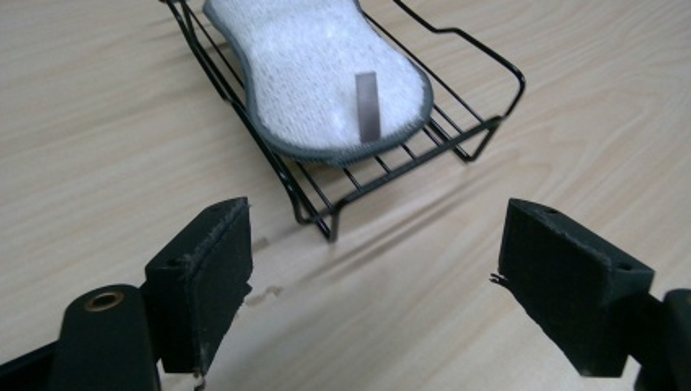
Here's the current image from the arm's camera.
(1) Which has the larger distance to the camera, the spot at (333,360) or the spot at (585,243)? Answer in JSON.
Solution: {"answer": "spot at (333,360)"}
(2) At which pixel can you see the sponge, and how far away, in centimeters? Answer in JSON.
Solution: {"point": [316, 74], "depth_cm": 18}
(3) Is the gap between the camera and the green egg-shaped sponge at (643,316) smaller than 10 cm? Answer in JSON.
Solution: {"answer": null}
